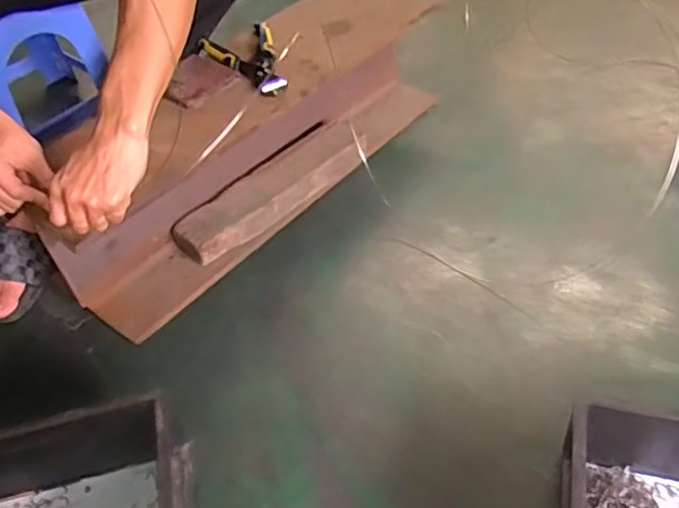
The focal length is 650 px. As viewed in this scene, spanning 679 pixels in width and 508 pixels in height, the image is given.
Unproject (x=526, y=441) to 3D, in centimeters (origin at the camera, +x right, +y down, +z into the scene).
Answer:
(21.1, 21.2, 73.6)

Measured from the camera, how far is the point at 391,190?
3.380 ft

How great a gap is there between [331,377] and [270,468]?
140 mm

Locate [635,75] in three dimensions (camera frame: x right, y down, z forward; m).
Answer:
(0.577, -0.349, 1.275)

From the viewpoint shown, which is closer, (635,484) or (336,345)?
(635,484)

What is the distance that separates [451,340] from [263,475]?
29.1cm

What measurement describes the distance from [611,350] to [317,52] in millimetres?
593

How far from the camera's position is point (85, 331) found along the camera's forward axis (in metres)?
0.91

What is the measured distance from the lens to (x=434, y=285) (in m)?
0.92

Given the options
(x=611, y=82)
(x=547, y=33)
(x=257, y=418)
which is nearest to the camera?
(x=257, y=418)

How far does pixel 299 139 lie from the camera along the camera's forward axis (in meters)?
1.11

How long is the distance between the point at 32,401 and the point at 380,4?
0.84m

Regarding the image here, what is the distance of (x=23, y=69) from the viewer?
1.29 metres

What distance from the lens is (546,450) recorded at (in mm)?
726

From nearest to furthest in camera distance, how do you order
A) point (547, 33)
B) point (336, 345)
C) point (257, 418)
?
point (257, 418)
point (336, 345)
point (547, 33)

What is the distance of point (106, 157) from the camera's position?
66.0 centimetres

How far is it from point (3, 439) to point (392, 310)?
0.49 metres

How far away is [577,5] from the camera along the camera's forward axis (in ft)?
5.02

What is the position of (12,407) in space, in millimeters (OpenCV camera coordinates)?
(-438, 206, 879)

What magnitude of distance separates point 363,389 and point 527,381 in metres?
0.20

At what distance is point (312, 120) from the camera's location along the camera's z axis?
1166mm

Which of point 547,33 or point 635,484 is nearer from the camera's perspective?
point 635,484

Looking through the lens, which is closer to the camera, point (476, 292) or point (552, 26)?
point (476, 292)
